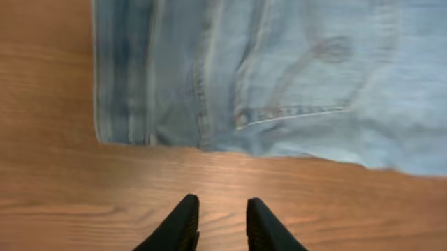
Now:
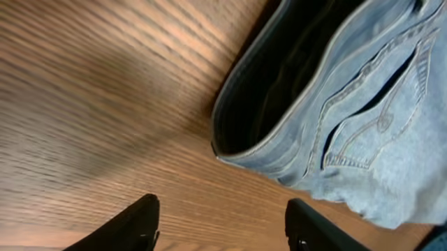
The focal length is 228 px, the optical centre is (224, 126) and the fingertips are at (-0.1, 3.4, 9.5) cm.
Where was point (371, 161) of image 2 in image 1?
[352, 98]
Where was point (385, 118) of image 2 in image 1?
[329, 45]
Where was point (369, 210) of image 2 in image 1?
[358, 156]
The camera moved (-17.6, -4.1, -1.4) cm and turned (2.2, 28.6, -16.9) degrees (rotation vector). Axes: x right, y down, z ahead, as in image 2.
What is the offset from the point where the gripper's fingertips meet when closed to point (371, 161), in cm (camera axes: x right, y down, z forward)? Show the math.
In image 1: (352, 98)
Lens distortion: small
With the camera's turn undone = (352, 98) rotated by (-2.2, -28.6, 16.9) degrees = (229, 128)
Parallax in x = 229 - 371 = -142 px
Pixels from centre = 229 - 224 = 5 px
Depth = (focal length × move right - pixels from centre × move ahead) / parallax = (228 × (-17.6) - 5 × (-1.4)) / (-142) = (-4012.8 - (-7)) / (-142) = -4005.8 / (-142) = 28.2 cm
Right of the camera ≈ 18.5 cm
Down from the camera ≈ 4.4 cm
Offset = (right, down, depth) - fingertips = (18.5, 4.4, 28.2) - (-0.1, 3.4, 9.5) = (18.6, 1.0, 18.7) cm
Would closing now pinch that exact spot? no
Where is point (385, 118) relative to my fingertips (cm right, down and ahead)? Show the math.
In image 1: (329, 45)
Lens distortion: small
With the camera's turn undone = (329, 45) rotated by (-2.2, -28.6, 16.9) degrees = (225, 77)
Parallax in x = 225 - 385 = -160 px
Pixels from centre = 225 - 224 = 1 px
Depth = (focal length × move right - pixels from centre × move ahead) / parallax = (228 × (-17.6) - 1 × (-1.4)) / (-160) = (-4012.8 - (-1.4)) / (-160) = -4011.4 / (-160) = 25.1 cm
Right of the camera ≈ 18.0 cm
Down from the camera ≈ -0.9 cm
Offset = (right, down, depth) - fingertips = (18.0, -0.9, 25.1) - (-0.1, 3.4, 9.5) = (18.1, -4.3, 15.6) cm
Would closing now pinch that exact spot? no
